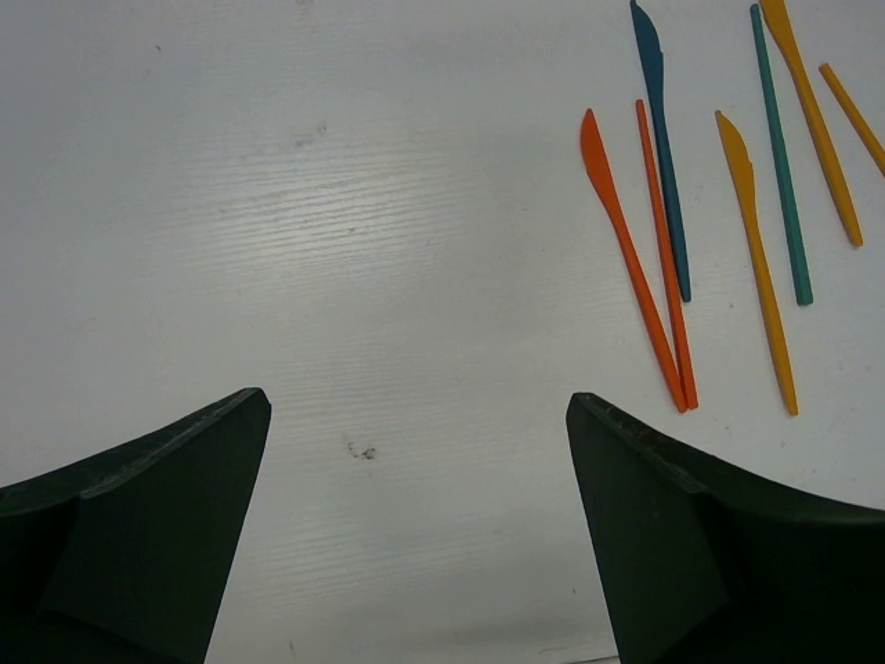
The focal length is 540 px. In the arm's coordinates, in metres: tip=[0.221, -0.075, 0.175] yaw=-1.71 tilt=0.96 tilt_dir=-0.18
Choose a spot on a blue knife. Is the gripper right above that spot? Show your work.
Blue knife: at (646, 35)
Where the gripper would land: (410, 392)
Gap right in the picture ≈ 0.140 m
Gap up in the picture ≈ 0.216 m
Picture right, in the arm's axes = (cos(yaw), sin(yaw)) = (cos(-1.71), sin(-1.71)) = (-0.139, -0.990)
Picture up, in the arm's axes = (-sin(yaw), cos(yaw)) = (0.990, -0.139)
Move = gap right · picture right + gap up · picture up = 0.140 · (-0.139, -0.990) + 0.216 · (0.990, -0.139) = (0.194, -0.169) m
Goal = tip + move = (0.221, -0.075) + (0.194, -0.169) = (0.415, -0.244) m
Distance to move = √(0.194² + (-0.169)²) = 0.257 m
Lined up (within 0.02 m)? 0.257 ≥ 0.02, so no
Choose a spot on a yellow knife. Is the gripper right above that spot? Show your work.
Yellow knife: at (733, 144)
Where the gripper would land: (410, 392)
Gap right in the picture ≈ 0.193 m
Gap up in the picture ≈ 0.149 m
Picture right, in the arm's axes = (cos(yaw), sin(yaw)) = (cos(-1.71), sin(-1.71)) = (-0.139, -0.990)
Picture up, in the arm's axes = (-sin(yaw), cos(yaw)) = (0.990, -0.139)
Move = gap right · picture right + gap up · picture up = 0.193 · (-0.139, -0.990) + 0.149 · (0.990, -0.139) = (0.121, -0.212) m
Goal = tip + move = (0.221, -0.075) + (0.121, -0.212) = (0.342, -0.287) m
Distance to move = √(0.121² + (-0.212)²) = 0.244 m
Lined up (within 0.02 m)? 0.244 ≥ 0.02, so no
